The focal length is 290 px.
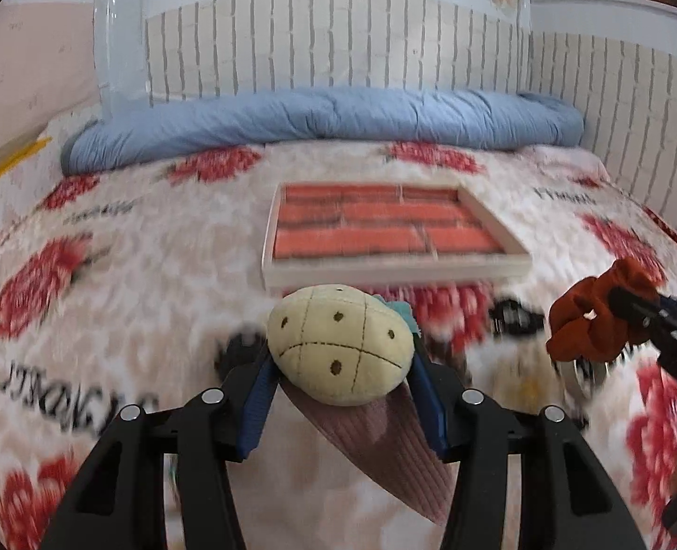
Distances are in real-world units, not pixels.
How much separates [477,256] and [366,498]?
1.056ft

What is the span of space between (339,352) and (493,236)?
0.396 metres

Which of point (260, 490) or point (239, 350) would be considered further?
point (239, 350)

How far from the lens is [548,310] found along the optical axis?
0.927 feet

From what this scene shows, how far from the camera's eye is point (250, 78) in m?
0.968

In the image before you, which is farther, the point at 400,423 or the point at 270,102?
the point at 270,102

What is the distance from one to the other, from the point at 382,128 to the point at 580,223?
0.597 metres

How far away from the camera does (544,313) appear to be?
27.6 centimetres

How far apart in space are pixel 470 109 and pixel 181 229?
920 millimetres

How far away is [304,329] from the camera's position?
0.324ft

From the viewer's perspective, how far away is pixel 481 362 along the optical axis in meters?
0.234

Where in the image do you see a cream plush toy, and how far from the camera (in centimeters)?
(339, 344), 9.4 centimeters

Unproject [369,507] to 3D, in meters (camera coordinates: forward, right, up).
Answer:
(0.142, 0.019, -0.150)

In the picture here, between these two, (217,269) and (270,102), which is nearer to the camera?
(217,269)

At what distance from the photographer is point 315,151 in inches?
27.55

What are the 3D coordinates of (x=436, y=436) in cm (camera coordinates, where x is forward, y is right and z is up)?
(6.6, 2.6, -4.3)

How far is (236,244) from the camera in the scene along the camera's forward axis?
0.368m

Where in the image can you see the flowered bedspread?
(107, 262)

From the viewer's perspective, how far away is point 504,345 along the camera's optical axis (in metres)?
0.249
